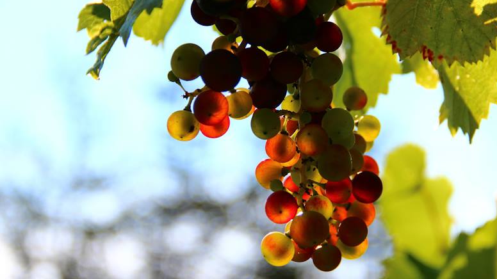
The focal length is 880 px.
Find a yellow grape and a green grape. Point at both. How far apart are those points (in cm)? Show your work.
Yellow grape: at (277, 249), depth ≈ 30.0 cm
Green grape: at (187, 61), depth ≈ 28.9 cm
Difference across the image ≈ 7.0 cm
Depth difference = 30.0 - 28.9 = 1.1 cm
Total distance = √(difference across the image² + depth difference²) = √(7.0² + 1.1²) = 7.1 cm
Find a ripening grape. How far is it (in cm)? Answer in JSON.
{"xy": [221, 73], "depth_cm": 27.9}
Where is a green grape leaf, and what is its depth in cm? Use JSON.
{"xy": [483, 79], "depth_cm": 35.1}
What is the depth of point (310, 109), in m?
0.298
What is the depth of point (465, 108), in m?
0.357
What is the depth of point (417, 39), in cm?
32.7
